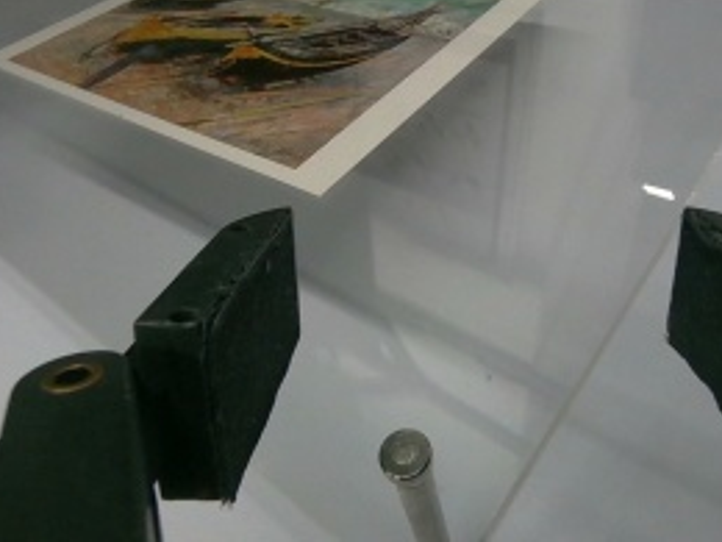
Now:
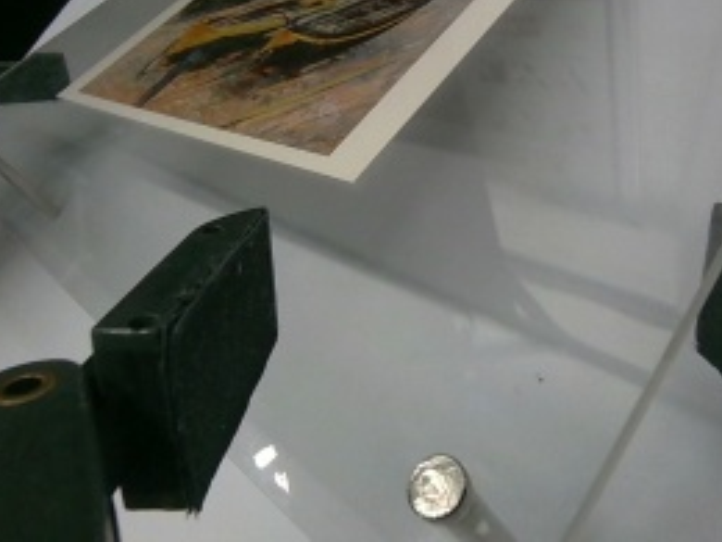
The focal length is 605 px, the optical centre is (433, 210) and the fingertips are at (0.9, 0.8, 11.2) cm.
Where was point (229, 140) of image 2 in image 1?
[189, 138]
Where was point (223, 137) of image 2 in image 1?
[183, 134]
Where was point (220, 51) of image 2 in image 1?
[178, 51]
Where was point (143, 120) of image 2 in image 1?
[89, 103]
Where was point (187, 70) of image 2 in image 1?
[140, 62]
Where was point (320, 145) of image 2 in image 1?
[287, 158]
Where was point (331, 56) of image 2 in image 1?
[297, 78]
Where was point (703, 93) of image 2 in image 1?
[583, 168]
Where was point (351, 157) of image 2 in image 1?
[317, 173]
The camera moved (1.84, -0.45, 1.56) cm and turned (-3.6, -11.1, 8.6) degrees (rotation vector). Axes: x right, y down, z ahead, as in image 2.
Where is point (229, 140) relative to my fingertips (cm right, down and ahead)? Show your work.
Same point in image 1: (189, 138)
Lens distortion: small
Without the rotation = (189, 138) rotated by (3.6, 11.1, -8.6) degrees = (305, 131)
Parallax in x = 305 - 229 = 76 px
Pixels from centre = 305 - 433 = -128 px
Depth = (focal length * move right - pixels from centre * move ahead) / parallax = (605 * 1.84 - (-128) * 1.56) / 76 = (1113.2 - (-199.68)) / 76 = 1312.88 / 76 = 17.3 cm
Right of the camera = (x - centre x) * depth / focal length = (229 - 433) * 17.3 / 605 = -5.8 cm
Down from the camera = (y - centre y) * depth / focal length = (140 - 210) * 17.3 / 605 = -2.0 cm
Offset = (right, down, depth) - fingertips = (-5.8, -2.0, 17.3) - (0.9, 0.8, 11.2) = (-6.7, -2.8, 6.1) cm
Would closing now pinch that exact spot? no
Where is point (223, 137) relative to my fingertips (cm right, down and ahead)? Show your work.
Same point in image 1: (183, 134)
Lens distortion: small
Without the rotation = (183, 134) rotated by (3.6, 11.1, -8.6) degrees = (299, 129)
Parallax in x = 299 - 223 = 76 px
Pixels from centre = 299 - 433 = -134 px
Depth = (focal length * move right - pixels from centre * move ahead) / parallax = (605 * 1.84 - (-134) * 1.56) / 76 = (1113.2 - (-209.04)) / 76 = 1322.24 / 76 = 17.4 cm
Right of the camera = (x - centre x) * depth / focal length = (223 - 433) * 17.4 / 605 = -6.0 cm
Down from the camera = (y - centre y) * depth / focal length = (137 - 210) * 17.4 / 605 = -2.1 cm
Offset = (right, down, depth) - fingertips = (-6.0, -2.1, 17.4) - (0.9, 0.8, 11.2) = (-6.9, -2.9, 6.2) cm
Would closing now pinch that exact spot? no
